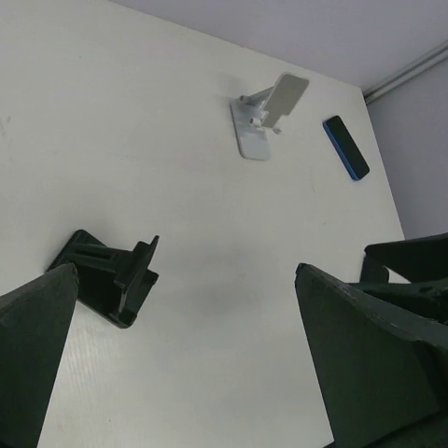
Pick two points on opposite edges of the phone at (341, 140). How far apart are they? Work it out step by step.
Real size: about 14.5 cm
Endpoints: (329, 118), (362, 177)
Size in pixels = sqrt((362 - 329)^2 + (177 - 118)^2) = 68 px
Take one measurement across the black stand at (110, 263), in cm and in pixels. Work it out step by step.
Real size: about 11.1 cm
Endpoints: (71, 237), (149, 289)
Size in pixels = sqrt((149 - 71)^2 + (289 - 237)^2) = 94 px
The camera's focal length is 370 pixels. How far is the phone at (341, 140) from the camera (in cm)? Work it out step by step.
Depth = focal length * real size / size in pixels = 370 * 14.5 / 68 = 78.9 cm
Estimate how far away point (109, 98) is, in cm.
50.4
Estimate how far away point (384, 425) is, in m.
0.08
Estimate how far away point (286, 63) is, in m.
0.76
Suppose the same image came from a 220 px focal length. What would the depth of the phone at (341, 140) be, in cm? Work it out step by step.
Depth = focal length * real size / size in pixels = 220 * 14.5 / 68 = 46.9 cm
